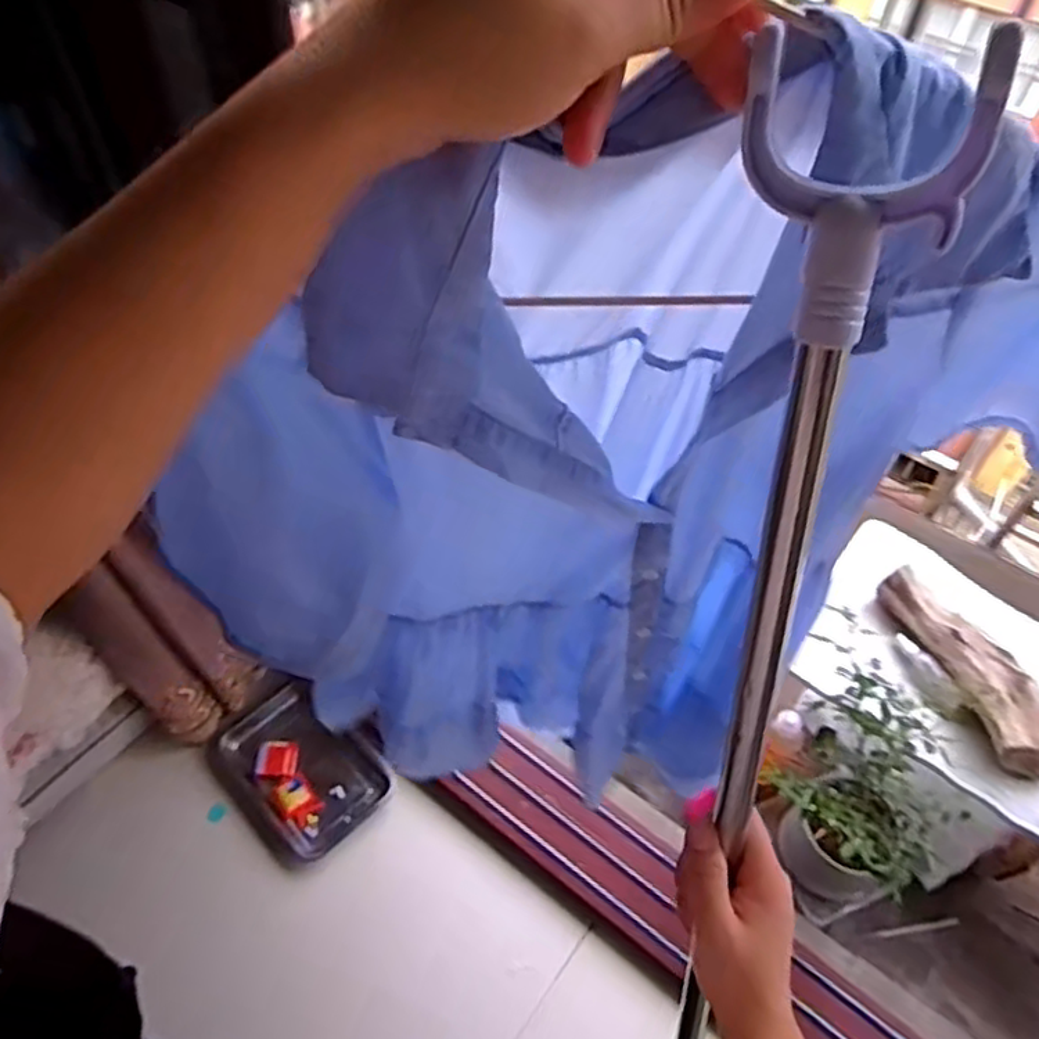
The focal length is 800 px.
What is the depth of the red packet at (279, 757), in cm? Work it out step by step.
Edges: (255, 759), (299, 759)
Actual size ≈ 7.7 cm
Size in pixels = 299 - 255 = 44 px
Depth = focal length * actual size / size in pixels = 800 * 7.7 / 44 = 140.0 cm
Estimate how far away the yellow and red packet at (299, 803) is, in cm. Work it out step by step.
Edges: (298, 775), (298, 828)
Actual size ≈ 9.0 cm
Size in pixels = 828 - 775 = 53 px
Depth = focal length * actual size / size in pixels = 800 * 9.0 / 53 = 135.8 cm
